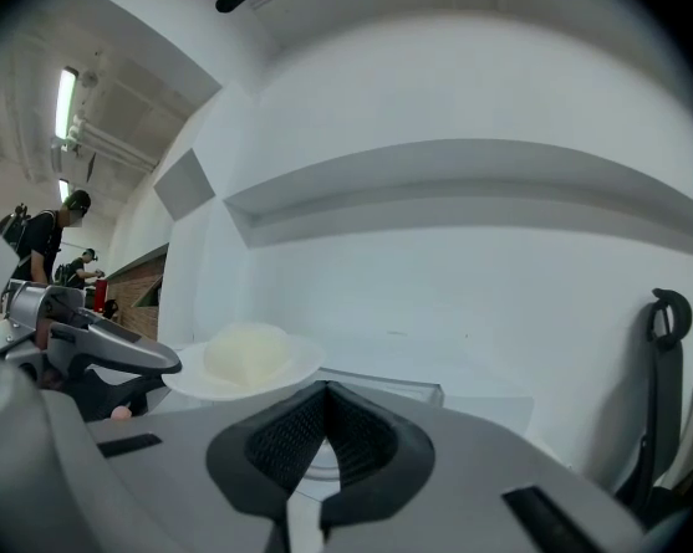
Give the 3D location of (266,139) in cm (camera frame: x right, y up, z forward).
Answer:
(-27.9, 50.3, 56.7)

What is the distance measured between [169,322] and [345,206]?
798mm

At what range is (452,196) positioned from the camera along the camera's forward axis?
18.73 inches

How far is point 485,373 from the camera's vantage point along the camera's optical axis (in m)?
0.365

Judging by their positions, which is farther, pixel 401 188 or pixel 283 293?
pixel 283 293

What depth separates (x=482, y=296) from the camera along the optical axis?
1.336 feet

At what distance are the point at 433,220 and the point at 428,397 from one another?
1.457 feet

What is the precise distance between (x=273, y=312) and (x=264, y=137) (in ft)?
2.130

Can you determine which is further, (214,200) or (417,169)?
(214,200)

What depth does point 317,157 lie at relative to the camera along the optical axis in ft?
1.506

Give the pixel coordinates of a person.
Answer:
(54, 237)

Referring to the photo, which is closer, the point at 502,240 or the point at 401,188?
the point at 502,240

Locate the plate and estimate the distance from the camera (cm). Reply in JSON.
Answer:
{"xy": [187, 375], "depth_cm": 10.5}

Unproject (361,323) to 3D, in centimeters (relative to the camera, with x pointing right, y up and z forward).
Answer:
(4.1, -12.7, 49.3)

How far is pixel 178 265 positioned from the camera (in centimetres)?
58.3

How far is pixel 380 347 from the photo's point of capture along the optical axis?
0.465m

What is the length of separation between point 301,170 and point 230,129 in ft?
1.589

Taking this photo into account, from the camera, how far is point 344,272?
540mm

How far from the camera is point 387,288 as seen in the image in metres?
0.490
